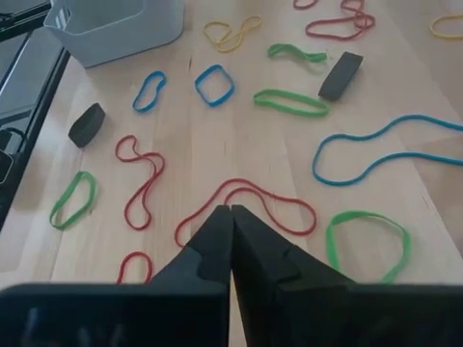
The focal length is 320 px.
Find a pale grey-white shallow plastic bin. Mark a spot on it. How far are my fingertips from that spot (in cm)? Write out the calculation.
Where the fingertips would meet: pixel (227, 225), depth ≈ 10.9 cm
Pale grey-white shallow plastic bin: pixel (105, 29), depth ≈ 44.2 cm
Forward = object depth − fingertip depth = 44.2 − 10.9 = 33.3 cm
Right of the fingertips ≈ -13.9 cm
Down from the fingertips ≈ -22.0 cm
Straight-line distance = √(forward² + right² + down²) = √(33.3² + (-13.9)² + (-22.0)²) = 42.3 cm
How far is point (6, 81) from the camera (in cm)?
265.1
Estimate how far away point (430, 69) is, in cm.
29.1
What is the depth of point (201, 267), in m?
0.064
